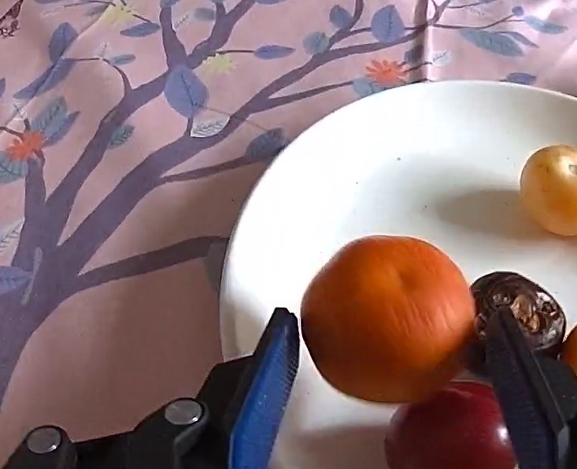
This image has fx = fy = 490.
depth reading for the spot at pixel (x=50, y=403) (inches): 6
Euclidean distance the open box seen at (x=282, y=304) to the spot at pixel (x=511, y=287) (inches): Not in this picture
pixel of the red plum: (x=450, y=448)
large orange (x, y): (x=389, y=318)
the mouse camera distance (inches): No mouse in this image
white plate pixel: (x=399, y=132)
